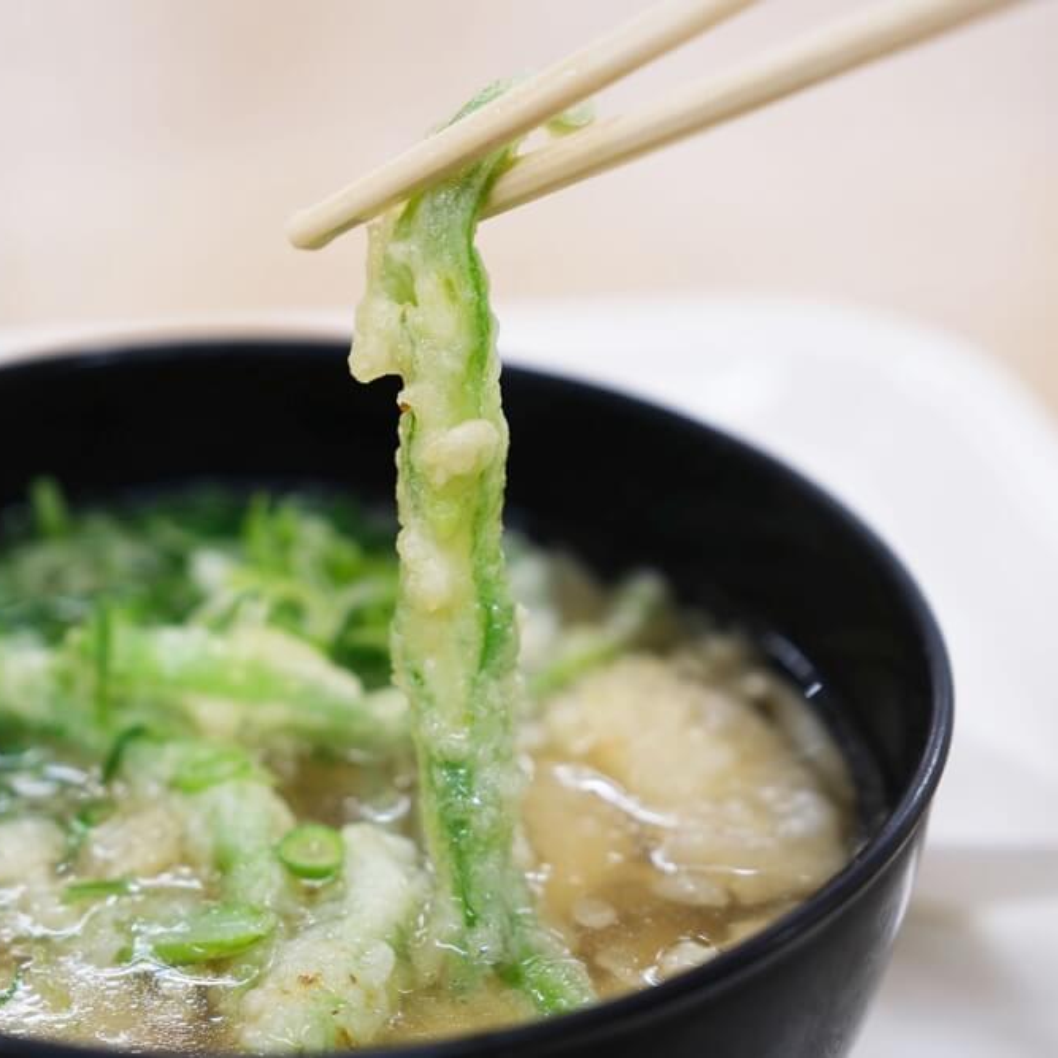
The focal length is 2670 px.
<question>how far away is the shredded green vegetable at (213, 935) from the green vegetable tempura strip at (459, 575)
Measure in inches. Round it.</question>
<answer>Around 2 in, point to point.</answer>
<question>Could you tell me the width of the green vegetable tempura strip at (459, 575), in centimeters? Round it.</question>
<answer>1 cm</answer>
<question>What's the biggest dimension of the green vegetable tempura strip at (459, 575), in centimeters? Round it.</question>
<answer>9 cm or so.</answer>
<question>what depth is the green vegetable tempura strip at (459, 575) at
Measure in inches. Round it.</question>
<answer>I'd estimate 11 in.</answer>
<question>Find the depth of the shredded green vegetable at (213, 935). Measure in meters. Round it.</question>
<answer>Roughly 0.30 m from the viewpoint.</answer>
